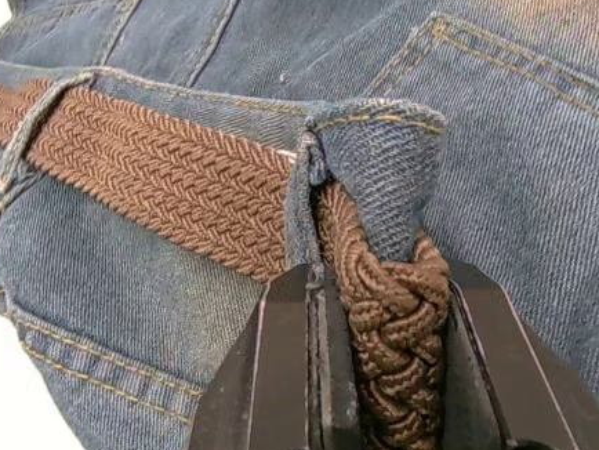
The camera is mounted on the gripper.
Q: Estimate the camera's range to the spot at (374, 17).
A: 16.0 cm
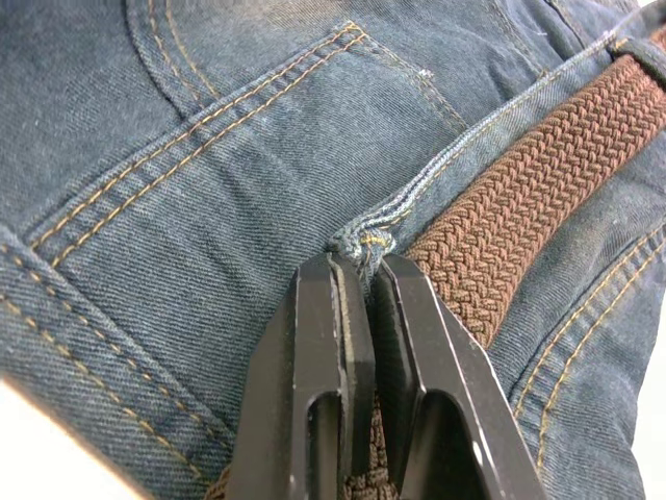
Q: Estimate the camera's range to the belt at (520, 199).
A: 10.9 cm
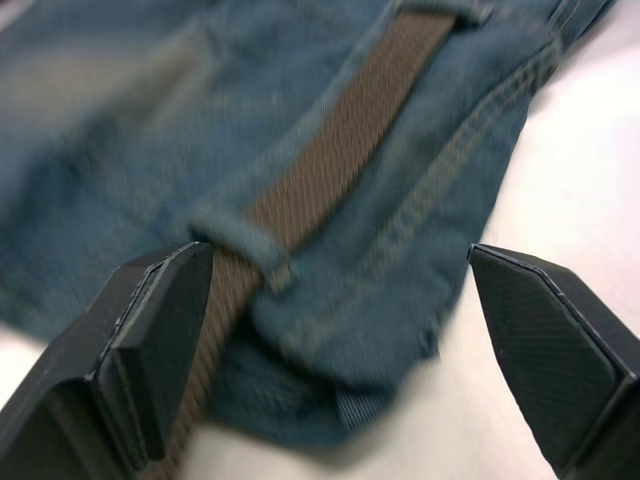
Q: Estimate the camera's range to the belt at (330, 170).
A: 14.3 cm
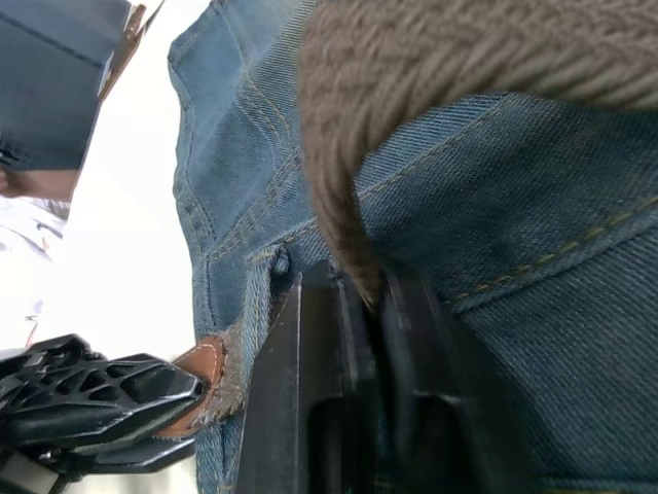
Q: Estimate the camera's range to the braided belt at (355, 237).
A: 7.1 cm
